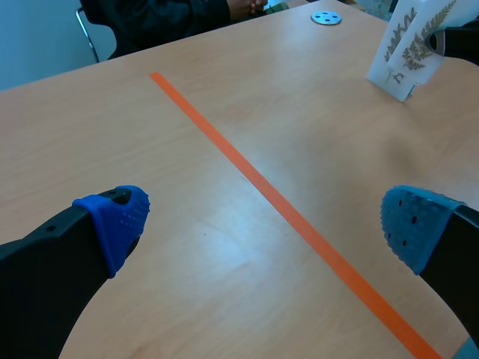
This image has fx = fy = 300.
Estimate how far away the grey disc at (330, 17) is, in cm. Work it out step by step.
Real size ≈ 7.0 cm
Endpoints: (311, 16), (341, 19)
Apparent size = √((341 − 311)² + (19 − 16)²) = 30 px
Distance from the camera = focal length × real size / apparent size = 300 × 7.0 / 30 = 70.0 cm
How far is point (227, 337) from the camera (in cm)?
27.0
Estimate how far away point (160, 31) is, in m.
0.816
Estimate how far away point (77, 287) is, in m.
0.081
